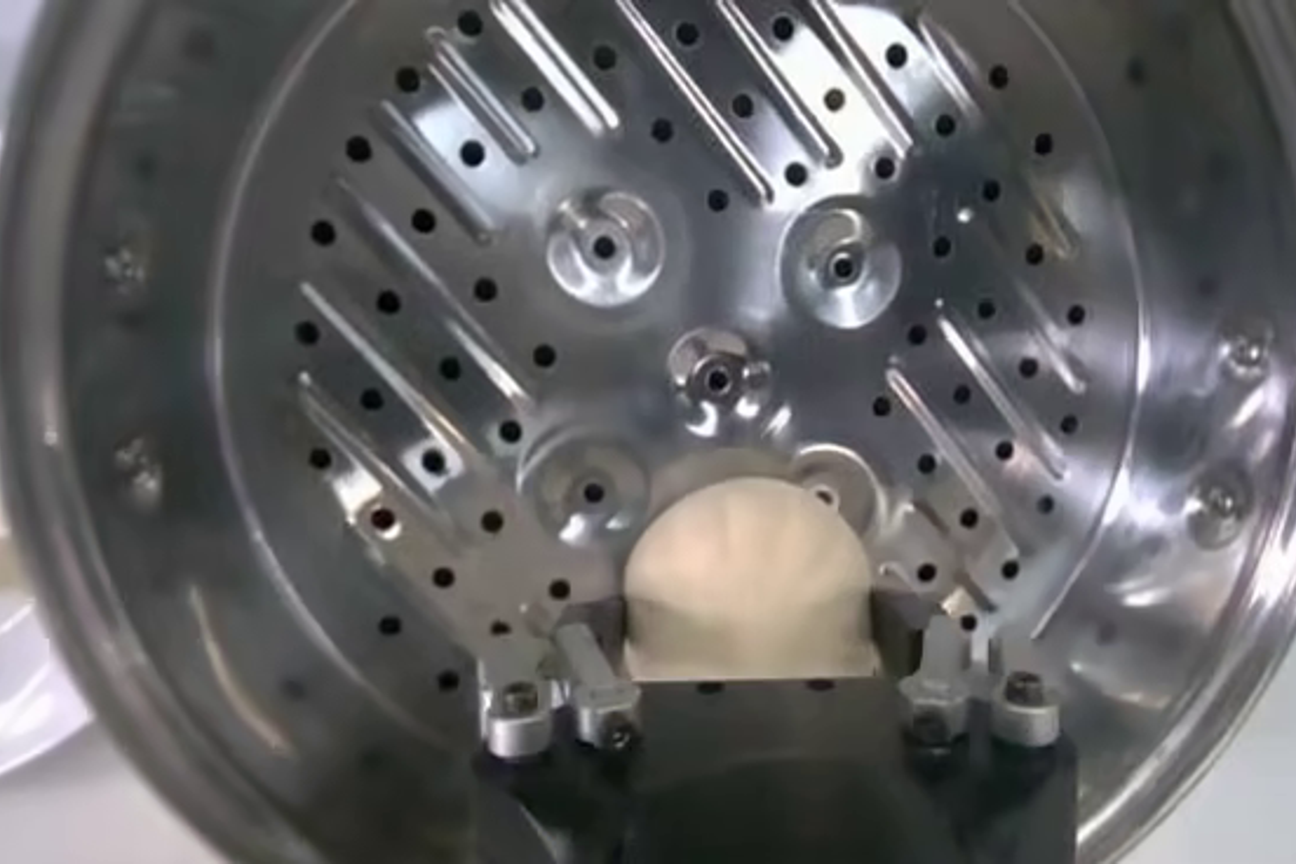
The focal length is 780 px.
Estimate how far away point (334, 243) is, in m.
0.21
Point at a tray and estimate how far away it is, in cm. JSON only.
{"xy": [679, 285], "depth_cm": 22.9}
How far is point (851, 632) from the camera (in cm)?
22.7
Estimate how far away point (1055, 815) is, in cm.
13.7
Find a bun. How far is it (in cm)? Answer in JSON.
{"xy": [750, 574], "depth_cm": 22.5}
